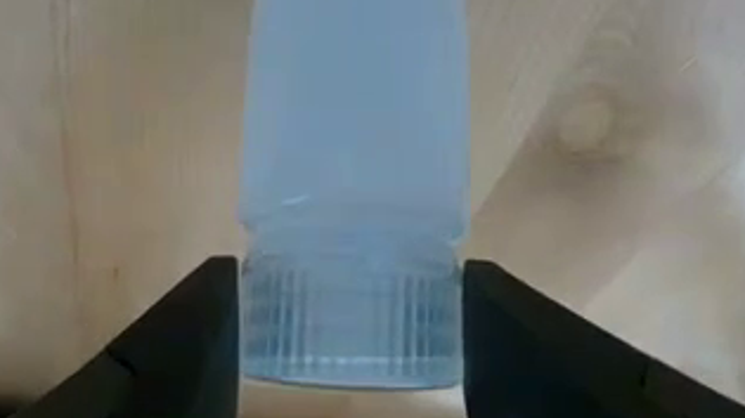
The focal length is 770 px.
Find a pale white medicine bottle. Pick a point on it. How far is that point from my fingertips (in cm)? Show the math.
Where the fingertips would meet: pixel (359, 299), depth ≈ 11.0 cm
Pale white medicine bottle: pixel (351, 88), depth ≈ 10.4 cm
Forward = object depth - fingertip depth = 10.4 - 11.0 = -0.6 cm
Right of the fingertips ≈ -0.2 cm
Down from the fingertips ≈ -3.0 cm
Straight-line distance = √(forward² + right² + down²) = √((-0.6)² + (-0.2)² + (-3.0)²) = 3.1 cm
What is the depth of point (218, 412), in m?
0.071
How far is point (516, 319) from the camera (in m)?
0.082
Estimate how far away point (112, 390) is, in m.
0.067
